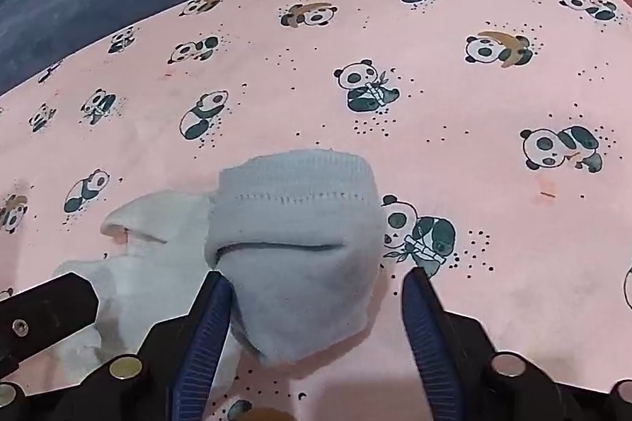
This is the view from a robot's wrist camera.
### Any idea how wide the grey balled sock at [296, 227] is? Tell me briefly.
The grey balled sock at [296, 227]: about 4.6 centimetres.

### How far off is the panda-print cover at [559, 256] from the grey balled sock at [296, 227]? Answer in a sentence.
I get 9.4 centimetres.

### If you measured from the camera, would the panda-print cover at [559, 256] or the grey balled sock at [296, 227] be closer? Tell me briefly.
Should be the grey balled sock.

